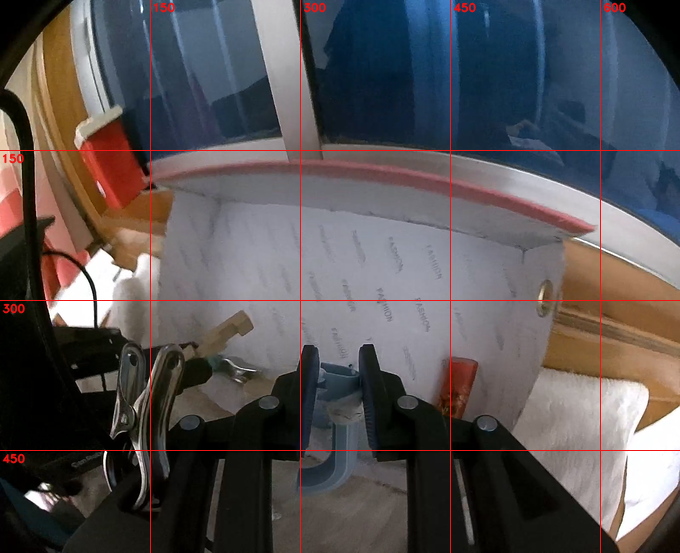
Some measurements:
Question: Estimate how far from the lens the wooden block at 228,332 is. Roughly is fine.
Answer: 157 mm

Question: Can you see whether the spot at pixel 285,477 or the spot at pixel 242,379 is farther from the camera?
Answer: the spot at pixel 242,379

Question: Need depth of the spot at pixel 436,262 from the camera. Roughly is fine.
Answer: 159 mm

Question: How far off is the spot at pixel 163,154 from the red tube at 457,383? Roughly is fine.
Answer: 564 mm

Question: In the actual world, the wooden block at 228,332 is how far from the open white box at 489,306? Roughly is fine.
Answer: 168 mm

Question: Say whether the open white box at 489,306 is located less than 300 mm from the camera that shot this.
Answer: yes

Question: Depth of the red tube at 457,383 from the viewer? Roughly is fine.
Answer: 143 mm

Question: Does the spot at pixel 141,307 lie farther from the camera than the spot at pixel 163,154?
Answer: no

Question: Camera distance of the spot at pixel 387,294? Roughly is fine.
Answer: 171 mm

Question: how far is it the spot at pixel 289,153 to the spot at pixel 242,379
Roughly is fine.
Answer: 221 mm

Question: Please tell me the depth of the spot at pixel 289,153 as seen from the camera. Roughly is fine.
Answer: 240 mm

